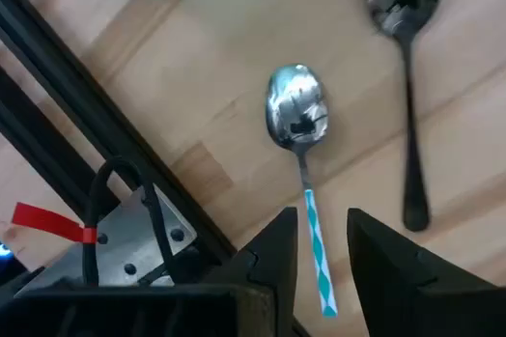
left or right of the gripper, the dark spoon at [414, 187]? right
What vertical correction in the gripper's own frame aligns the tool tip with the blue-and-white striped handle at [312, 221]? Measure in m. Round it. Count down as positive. 0.05
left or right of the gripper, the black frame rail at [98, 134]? left
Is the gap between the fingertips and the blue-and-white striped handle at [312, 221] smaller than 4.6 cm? no
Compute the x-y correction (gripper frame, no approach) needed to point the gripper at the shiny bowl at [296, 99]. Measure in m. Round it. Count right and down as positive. -0.01, -0.03
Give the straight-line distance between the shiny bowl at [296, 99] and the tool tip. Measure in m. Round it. 0.09
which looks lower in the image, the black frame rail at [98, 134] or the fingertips the fingertips
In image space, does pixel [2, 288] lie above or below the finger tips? below
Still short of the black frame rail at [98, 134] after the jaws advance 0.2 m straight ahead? no
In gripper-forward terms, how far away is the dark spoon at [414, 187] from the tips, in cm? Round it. 8
